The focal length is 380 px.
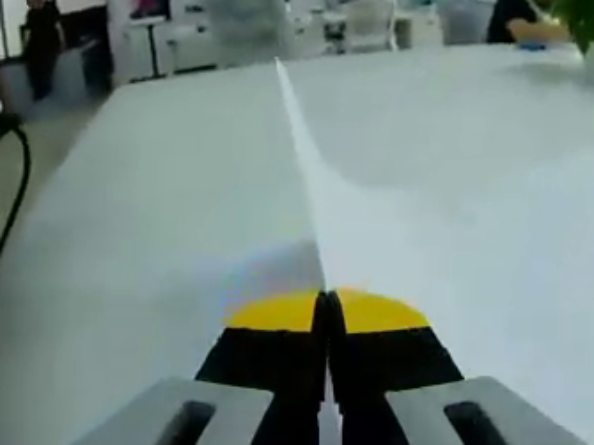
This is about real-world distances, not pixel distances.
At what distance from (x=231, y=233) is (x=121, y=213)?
0.136 m

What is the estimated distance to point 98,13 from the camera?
3964 millimetres

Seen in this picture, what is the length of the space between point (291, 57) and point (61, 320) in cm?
158.0

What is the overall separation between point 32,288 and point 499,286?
14.97 inches

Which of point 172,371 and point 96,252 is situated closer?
point 172,371

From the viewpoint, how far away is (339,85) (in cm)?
77.0

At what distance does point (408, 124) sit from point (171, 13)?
2.750 m

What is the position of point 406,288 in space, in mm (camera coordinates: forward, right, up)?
(262, 78, -50)

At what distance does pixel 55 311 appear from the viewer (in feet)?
0.833

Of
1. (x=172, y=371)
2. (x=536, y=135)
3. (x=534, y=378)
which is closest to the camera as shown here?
(x=534, y=378)

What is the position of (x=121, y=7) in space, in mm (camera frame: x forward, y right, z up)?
(3904, -2371, 2620)

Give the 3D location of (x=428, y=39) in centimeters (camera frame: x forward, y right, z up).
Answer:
(279.3, 113.2, 152.9)

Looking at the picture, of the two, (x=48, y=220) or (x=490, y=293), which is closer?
(x=490, y=293)

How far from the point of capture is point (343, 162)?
0.445 m

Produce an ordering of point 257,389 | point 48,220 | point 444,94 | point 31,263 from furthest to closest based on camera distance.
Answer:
point 444,94
point 48,220
point 31,263
point 257,389

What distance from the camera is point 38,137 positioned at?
309.0 centimetres

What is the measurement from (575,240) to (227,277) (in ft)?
0.967

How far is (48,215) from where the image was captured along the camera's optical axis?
1.243ft

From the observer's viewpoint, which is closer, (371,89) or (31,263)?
(31,263)

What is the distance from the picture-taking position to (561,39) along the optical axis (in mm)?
1082

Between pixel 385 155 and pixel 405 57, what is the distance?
745 mm

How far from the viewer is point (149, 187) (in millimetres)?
426

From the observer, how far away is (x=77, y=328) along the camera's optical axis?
24.0cm
